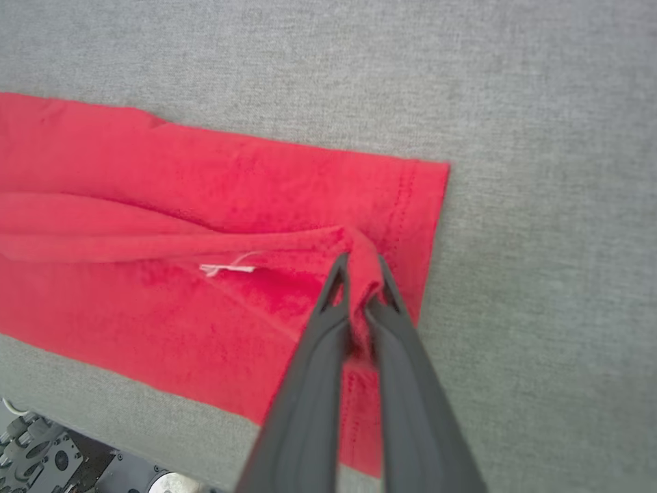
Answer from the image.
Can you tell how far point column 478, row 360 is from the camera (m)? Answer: The depth is 0.131 meters.
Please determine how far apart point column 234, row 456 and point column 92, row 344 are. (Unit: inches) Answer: ~3.9 inches
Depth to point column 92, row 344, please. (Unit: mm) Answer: Somewhere near 191 millimeters.
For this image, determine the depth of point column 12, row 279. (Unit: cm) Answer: 20.7 centimeters, roughly.
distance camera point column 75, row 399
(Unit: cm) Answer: Roughly 20.6 centimeters from the viewpoint.
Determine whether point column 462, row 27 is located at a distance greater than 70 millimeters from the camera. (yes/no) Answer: yes
